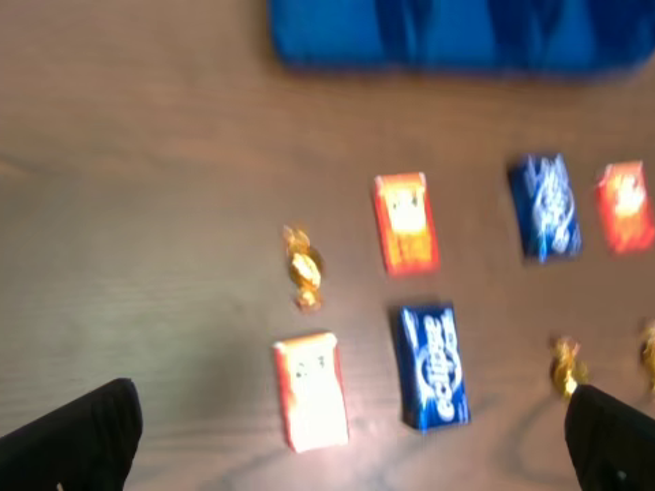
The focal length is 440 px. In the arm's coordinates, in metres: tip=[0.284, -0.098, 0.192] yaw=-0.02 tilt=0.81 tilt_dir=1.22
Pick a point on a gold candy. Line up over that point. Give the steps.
Gold candy: at (303, 258)
Where the gripper would land: (260, 384)
Offset right in the picture ≈ 0.022 m
Offset up in the picture ≈ 0.083 m
Picture right, in the arm's axes = (cos(yaw), sin(yaw)) = (cos(-0.02), sin(-0.02)) = (1.000, -0.020)
Picture up, in the arm's axes = (-sin(yaw), cos(yaw)) = (0.020, 1.000)
Move = offset right × picture right + offset up × picture up = 0.022 × (1.000, -0.020) + 0.083 × (0.020, 1.000) = (0.024, 0.083) m
Target = tip + move = (0.284, -0.098) + (0.024, 0.083) = (0.308, -0.015) m
Distance to move = √(0.024² + 0.083²) = 0.086 m
Lined up already (within 0.02 m)? 0.086 ≥ 0.02, so no
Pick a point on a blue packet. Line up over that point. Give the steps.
Blue packet: at (542, 195)
Where the gripper would land: (260, 384)
Offset right in the picture ≈ 0.208 m
Offset up in the picture ≈ 0.149 m
Picture right, in the arm's axes = (cos(yaw), sin(yaw)) = (cos(-0.02), sin(-0.02)) = (1.000, -0.020)
Picture up, in the arm's axes = (-sin(yaw), cos(yaw)) = (0.020, 1.000)
Move = offset right × picture right + offset up × picture up = 0.208 × (1.000, -0.020) + 0.149 × (0.020, 1.000) = (0.211, 0.145) m
Target = tip + move = (0.284, -0.098) + (0.211, 0.145) = (0.495, 0.047) m
Distance to move = √(0.211² + 0.145²) = 0.256 m
Lined up already (within 0.02 m)? 0.256 ≥ 0.02, so no
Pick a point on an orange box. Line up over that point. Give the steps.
Orange box: at (403, 206)
Where the gripper would land: (260, 384)
Offset right in the picture ≈ 0.094 m
Offset up in the picture ≈ 0.129 m
Picture right, in the arm's axes = (cos(yaw), sin(yaw)) = (cos(-0.02), sin(-0.02)) = (1.000, -0.020)
Picture up, in the arm's axes = (-sin(yaw), cos(yaw)) = (0.020, 1.000)
Move = offset right × picture right + offset up × picture up = 0.094 × (1.000, -0.020) + 0.129 × (0.020, 1.000) = (0.097, 0.127) m
Target = tip + move = (0.284, -0.098) + (0.097, 0.127) = (0.381, 0.029) m
Distance to move = √(0.097² + 0.127²) = 0.160 m
Lined up already (within 0.02 m)? 0.160 ≥ 0.02, so no
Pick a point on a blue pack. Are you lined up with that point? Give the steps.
Blue pack: at (531, 36)
Where the gripper would land: (260, 384)
Offset right in the picture ≈ 0.188 m
Offset up in the picture ≈ 0.273 m
Picture right, in the arm's axes = (cos(yaw), sin(yaw)) = (cos(-0.02), sin(-0.02)) = (1.000, -0.020)
Picture up, in the arm's axes = (-sin(yaw), cos(yaw)) = (0.020, 1.000)
Move = offset right × picture right + offset up × picture up = 0.188 × (1.000, -0.020) + 0.273 × (0.020, 1.000) = (0.193, 0.269) m
Target = tip + move = (0.284, -0.098) + (0.193, 0.269) = (0.477, 0.171) m
Distance to move = √(0.193² + 0.269²) = 0.331 m
Lined up (within 0.02 m)? 0.331 ≥ 0.02, so no
